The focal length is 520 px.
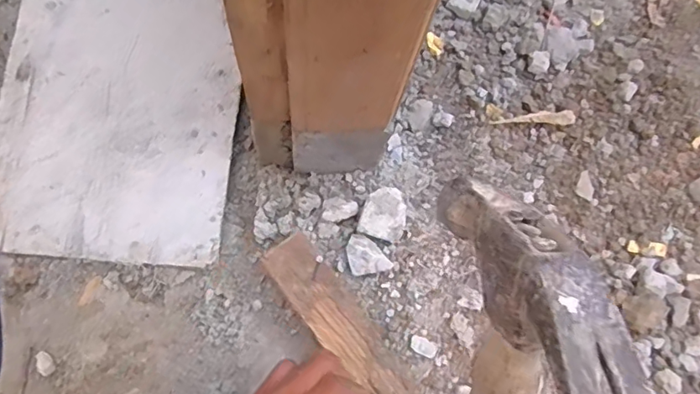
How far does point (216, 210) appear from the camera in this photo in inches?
23.18

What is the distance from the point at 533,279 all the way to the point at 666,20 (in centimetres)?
65.1

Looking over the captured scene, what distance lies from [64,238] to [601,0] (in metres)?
0.725

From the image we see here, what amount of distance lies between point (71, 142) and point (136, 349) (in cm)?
25.8

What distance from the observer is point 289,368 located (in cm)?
45.4

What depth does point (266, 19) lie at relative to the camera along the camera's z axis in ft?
1.094

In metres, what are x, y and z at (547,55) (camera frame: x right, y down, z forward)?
(0.235, -0.169, 0.630)

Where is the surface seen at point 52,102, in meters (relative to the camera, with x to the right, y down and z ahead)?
(-0.367, -0.117, 0.627)

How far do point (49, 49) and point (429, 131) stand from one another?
48.9 cm

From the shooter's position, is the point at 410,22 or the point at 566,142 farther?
the point at 566,142

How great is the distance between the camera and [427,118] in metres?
0.622

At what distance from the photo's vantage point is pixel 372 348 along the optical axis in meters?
0.517

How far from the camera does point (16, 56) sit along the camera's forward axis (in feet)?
2.109

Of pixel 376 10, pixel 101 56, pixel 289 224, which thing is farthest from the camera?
pixel 101 56

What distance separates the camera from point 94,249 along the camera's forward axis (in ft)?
1.921

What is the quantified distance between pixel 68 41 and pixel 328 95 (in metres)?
0.421

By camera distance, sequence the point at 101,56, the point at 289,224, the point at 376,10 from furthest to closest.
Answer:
the point at 101,56
the point at 289,224
the point at 376,10

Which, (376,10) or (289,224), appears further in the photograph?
(289,224)

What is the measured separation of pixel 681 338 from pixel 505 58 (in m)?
0.377

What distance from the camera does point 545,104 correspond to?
631 millimetres

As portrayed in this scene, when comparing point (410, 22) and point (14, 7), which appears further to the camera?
point (14, 7)

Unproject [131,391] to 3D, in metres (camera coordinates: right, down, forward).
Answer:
(-0.242, 0.215, 0.566)

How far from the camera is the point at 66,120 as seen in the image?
0.621m
